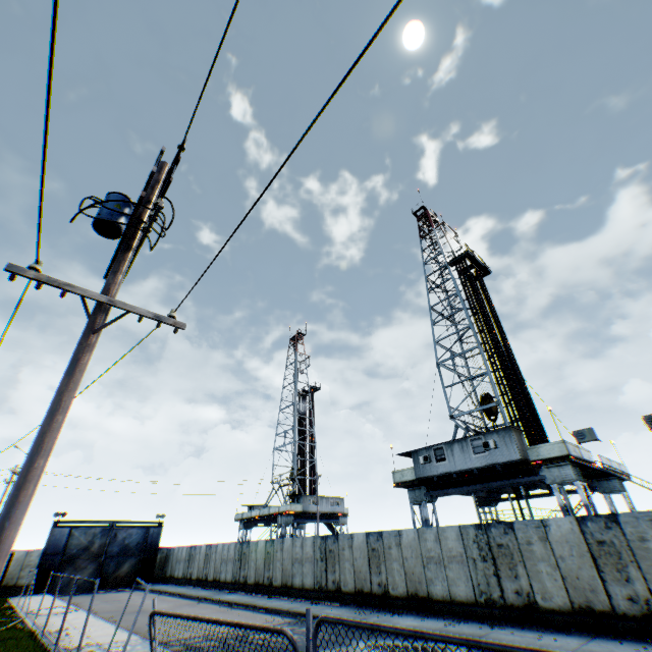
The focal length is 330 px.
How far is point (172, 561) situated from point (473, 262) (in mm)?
46137

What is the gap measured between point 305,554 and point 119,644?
12267 mm

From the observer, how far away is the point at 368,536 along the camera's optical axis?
19031 mm

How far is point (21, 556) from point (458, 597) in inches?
1605

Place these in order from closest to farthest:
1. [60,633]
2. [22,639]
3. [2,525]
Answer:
[2,525] < [60,633] < [22,639]

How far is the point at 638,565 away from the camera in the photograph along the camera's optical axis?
10883 millimetres

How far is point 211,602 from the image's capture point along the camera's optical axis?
22844 millimetres

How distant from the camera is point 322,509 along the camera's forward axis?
40750mm

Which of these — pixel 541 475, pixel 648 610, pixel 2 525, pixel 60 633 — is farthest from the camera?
pixel 541 475

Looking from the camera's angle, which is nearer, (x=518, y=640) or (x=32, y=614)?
(x=518, y=640)

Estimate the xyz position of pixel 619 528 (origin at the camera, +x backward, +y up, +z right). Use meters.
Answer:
(-11.49, -7.13, 10.36)

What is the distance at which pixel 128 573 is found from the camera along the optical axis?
3628cm

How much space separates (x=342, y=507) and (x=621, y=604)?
36.0 meters

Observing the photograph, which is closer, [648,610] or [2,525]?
[2,525]

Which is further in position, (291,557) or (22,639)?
(291,557)

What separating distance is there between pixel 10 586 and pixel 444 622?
132 feet

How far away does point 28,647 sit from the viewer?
41.3ft

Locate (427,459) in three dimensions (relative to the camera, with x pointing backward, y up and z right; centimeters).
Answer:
(-2127, -874, 661)

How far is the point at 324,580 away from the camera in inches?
800

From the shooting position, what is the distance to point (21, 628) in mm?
16500

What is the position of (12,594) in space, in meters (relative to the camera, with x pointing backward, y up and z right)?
(-30.31, -24.96, -29.13)

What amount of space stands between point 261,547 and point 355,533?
1066 cm

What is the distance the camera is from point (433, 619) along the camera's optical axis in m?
14.0
